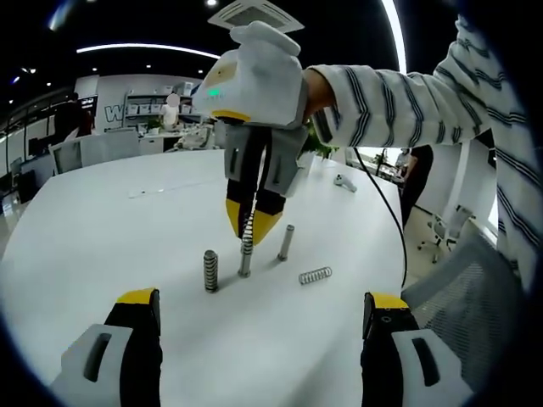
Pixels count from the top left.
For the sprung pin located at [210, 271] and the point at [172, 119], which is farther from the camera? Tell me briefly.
The point at [172, 119].
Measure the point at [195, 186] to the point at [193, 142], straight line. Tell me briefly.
Straight line: 7.0ft.
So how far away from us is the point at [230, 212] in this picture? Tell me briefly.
That's 0.6ft.
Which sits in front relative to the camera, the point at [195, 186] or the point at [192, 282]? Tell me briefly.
I'd say the point at [192, 282].
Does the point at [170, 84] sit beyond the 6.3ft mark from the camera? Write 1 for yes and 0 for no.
1
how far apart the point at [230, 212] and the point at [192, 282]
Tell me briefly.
approx 0.3ft
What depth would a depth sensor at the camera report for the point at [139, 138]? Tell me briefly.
The depth is 6.7ft.
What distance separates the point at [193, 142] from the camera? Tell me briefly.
Roughly 7.4ft from the viewpoint.
